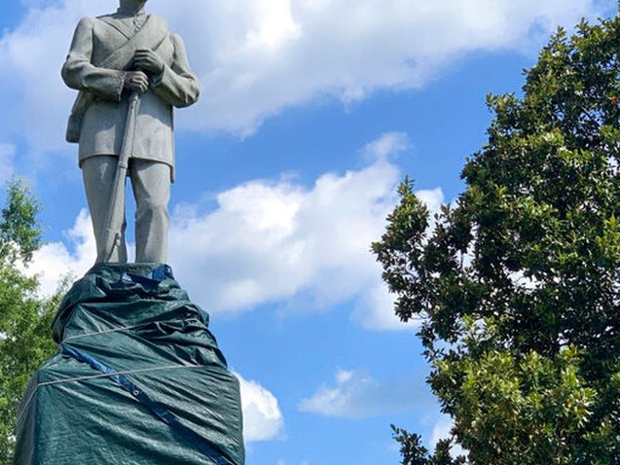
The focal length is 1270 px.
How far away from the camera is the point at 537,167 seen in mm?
13898

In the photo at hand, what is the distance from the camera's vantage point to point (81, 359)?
721 centimetres

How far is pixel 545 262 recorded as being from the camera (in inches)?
520

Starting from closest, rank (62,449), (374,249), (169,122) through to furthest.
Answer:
1. (62,449)
2. (169,122)
3. (374,249)

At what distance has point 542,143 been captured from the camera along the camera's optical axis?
13.8 meters

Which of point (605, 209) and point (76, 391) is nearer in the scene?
point (76, 391)

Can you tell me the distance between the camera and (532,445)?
38.5 feet

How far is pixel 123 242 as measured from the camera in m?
8.11

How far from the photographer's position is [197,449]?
23.5 ft

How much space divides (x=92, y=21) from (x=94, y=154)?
3.20ft

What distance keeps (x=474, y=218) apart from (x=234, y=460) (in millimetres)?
7245

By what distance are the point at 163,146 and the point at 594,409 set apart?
219 inches

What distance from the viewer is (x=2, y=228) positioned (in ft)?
70.0

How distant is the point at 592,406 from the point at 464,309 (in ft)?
6.87

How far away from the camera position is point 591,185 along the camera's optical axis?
13.5 m

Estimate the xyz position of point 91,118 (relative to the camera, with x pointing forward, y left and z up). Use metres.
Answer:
(8.38, 1.44, 0.76)

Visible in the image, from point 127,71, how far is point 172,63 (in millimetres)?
422

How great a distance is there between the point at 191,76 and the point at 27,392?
259cm

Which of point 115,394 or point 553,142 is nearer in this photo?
point 115,394

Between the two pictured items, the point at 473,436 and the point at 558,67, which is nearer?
the point at 473,436

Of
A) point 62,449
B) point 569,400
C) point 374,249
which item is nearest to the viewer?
point 62,449

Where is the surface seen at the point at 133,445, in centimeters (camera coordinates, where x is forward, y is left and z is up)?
(700, 98, -118)

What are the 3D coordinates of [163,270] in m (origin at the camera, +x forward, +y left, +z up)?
(7.86, 0.91, -0.24)
